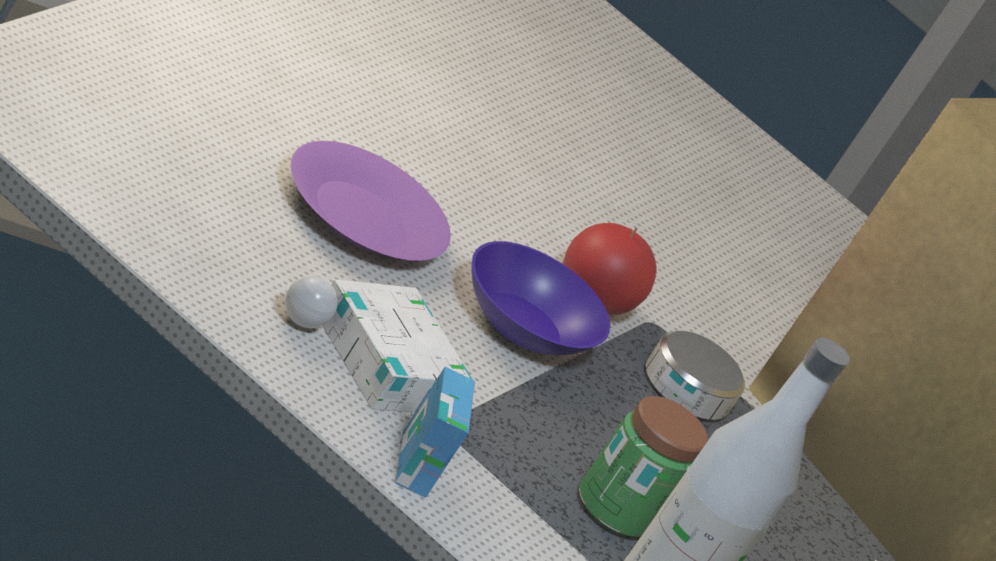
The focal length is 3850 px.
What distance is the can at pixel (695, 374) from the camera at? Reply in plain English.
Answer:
Depth: 3.32m.
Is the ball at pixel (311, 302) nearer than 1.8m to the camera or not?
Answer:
no
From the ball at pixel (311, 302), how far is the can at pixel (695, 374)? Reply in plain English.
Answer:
My estimate is 0.39m.
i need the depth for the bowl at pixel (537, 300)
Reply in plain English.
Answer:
The bowl at pixel (537, 300) sits about 3.34m away.
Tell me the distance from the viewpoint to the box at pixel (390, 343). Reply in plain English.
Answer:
3.11m, roughly.
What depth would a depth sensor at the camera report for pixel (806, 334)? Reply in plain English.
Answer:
Somewhere near 3.38m.
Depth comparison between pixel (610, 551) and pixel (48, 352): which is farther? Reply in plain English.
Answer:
Looks like pixel (48, 352).
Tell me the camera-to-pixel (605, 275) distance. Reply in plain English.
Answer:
That's 3.35m.
